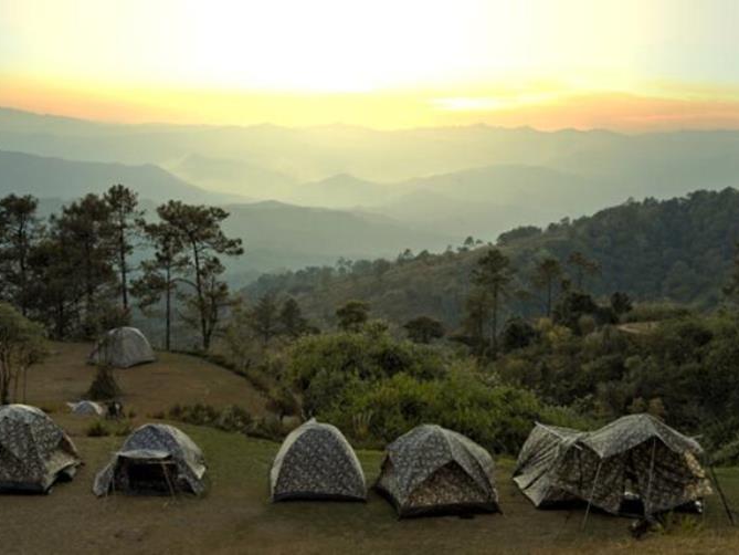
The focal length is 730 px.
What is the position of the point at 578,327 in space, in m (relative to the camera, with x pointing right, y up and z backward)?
(16.04, -3.87, -56.12)

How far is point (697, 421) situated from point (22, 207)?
40877 millimetres

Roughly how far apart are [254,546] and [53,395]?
2014cm

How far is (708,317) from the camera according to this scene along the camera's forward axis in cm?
4513

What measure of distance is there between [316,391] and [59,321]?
28185 millimetres

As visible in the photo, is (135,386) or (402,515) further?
(135,386)

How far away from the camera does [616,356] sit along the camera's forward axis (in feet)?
148

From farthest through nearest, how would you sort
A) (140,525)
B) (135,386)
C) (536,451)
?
(135,386), (536,451), (140,525)

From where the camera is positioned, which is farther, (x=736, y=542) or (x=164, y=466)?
(x=164, y=466)

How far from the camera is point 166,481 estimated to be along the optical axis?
16.4m

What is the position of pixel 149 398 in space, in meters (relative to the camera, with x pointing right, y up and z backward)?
(-9.30, -5.12, -30.49)

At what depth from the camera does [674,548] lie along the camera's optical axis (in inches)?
469

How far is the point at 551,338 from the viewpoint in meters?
52.1

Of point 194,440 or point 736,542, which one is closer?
point 736,542

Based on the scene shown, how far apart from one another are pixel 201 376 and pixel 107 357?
4.72 metres

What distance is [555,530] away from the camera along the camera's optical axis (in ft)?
47.5

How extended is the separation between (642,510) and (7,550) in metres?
12.5

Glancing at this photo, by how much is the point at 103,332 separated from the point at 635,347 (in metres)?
31.1

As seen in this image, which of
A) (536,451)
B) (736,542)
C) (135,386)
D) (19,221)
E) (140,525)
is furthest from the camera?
(19,221)

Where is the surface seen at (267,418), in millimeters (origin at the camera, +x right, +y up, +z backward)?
(-3461, -4797, -24616)

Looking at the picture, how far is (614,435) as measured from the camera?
49.0 feet

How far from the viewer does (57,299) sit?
46997 mm

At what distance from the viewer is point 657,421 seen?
15183 millimetres
